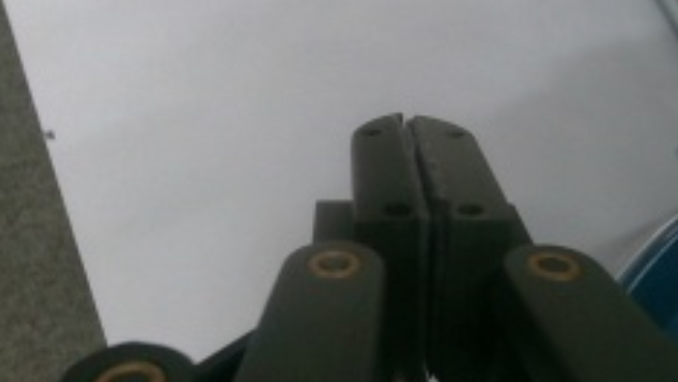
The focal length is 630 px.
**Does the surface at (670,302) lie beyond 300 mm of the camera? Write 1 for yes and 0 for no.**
0

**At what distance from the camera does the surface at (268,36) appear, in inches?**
~7.1 in

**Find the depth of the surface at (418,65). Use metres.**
~0.177 m

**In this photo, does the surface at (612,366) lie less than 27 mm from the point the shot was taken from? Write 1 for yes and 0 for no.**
0

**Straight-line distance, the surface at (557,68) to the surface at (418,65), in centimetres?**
~3.9 cm

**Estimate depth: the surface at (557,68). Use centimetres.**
~17.4 cm

